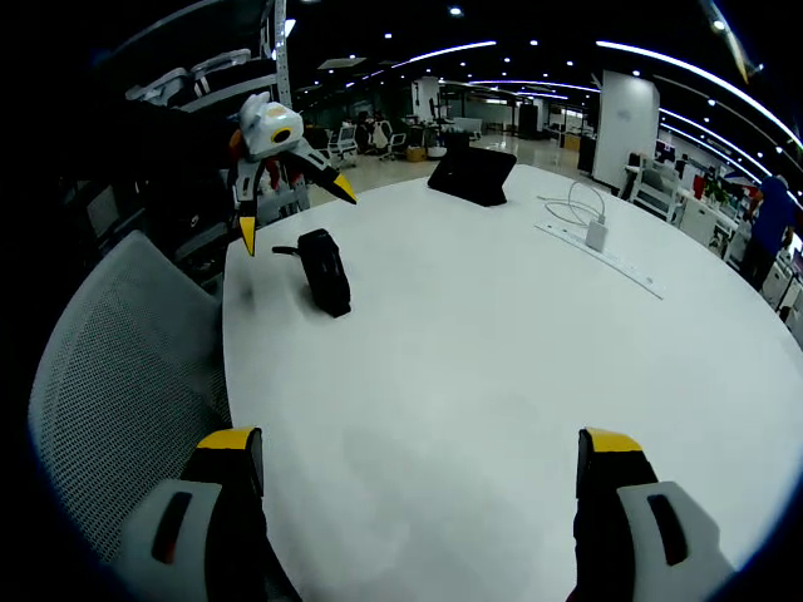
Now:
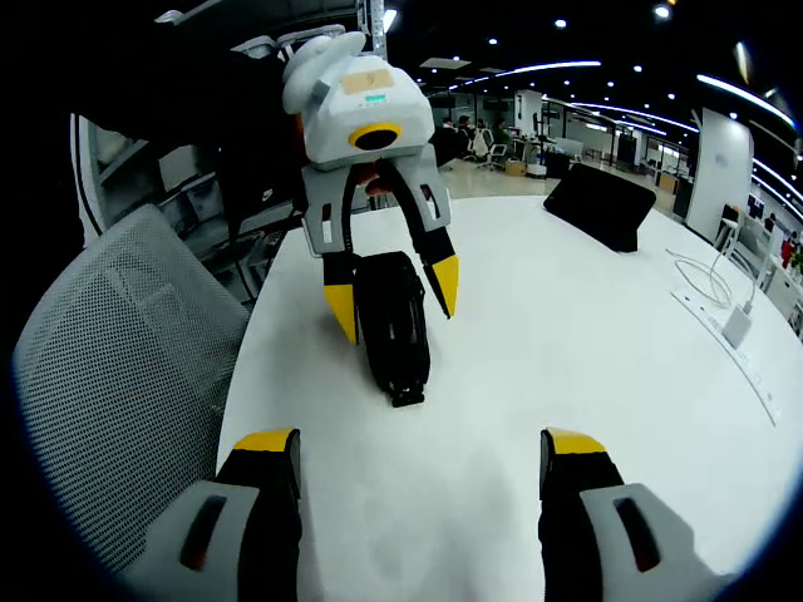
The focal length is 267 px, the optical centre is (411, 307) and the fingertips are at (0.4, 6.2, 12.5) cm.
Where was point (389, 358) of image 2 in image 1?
[324, 287]
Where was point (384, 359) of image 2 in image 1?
[321, 288]
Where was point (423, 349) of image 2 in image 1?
[344, 280]
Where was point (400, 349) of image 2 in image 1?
[331, 280]
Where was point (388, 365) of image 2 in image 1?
[326, 292]
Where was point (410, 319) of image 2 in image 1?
[333, 259]
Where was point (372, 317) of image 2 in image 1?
[310, 260]
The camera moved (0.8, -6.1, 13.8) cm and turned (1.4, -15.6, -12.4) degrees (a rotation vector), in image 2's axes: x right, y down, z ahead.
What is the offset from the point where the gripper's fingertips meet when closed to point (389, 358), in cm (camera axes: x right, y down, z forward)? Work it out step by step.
Match in image 1: (324, 287)
Lens distortion: small
Without the rotation = (324, 287) rotated by (-1.4, 15.6, 12.4) degrees = (404, 285)
Disparity in y = 285 − 358 = -73 px
Pixels from centre = 285 − 307 = -22 px
Depth = (focal length × move down − pixels from centre × move ahead) / disparity = (267 × (-6.1) − (-22) × 13.8) / (-73) = (-1628.7 − (-303.6)) / (-73) = -1325.1 / (-73) = 18.2 cm
Right of the camera = (x − centre x) × depth / focal length = (389 − 411) × 18.2 / 267 = -1.5 cm
Down from the camera = (y − centre y) × depth / focal length = (358 − 307) × 18.2 / 267 = 3.5 cm
Offset = (right, down, depth) − fingertips = (-1.5, 3.5, 18.2) − (0.4, 6.2, 12.5) = (-1.9, -2.7, 5.7) cm
Between the fingers? no
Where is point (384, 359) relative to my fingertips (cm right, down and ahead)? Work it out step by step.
Match in image 1: (321, 288)
Lens distortion: small
Without the rotation = (321, 288) rotated by (-1.4, 15.6, 12.4) degrees = (402, 285)
Disparity in y = 285 − 359 = -74 px
Pixels from centre = 285 − 307 = -22 px
Depth = (focal length × move down − pixels from centre × move ahead) / disparity = (267 × (-6.1) − (-22) × 13.8) / (-74) = (-1628.7 − (-303.6)) / (-74) = -1325.1 / (-74) = 17.9 cm
Right of the camera = (x − centre x) × depth / focal length = (384 − 411) × 17.9 / 267 = -1.8 cm
Down from the camera = (y − centre y) × depth / focal length = (359 − 307) × 17.9 / 267 = 3.5 cm
Offset = (right, down, depth) − fingertips = (-1.8, 3.5, 17.9) − (0.4, 6.2, 12.5) = (-2.2, -2.7, 5.4) cm
Between the fingers? no
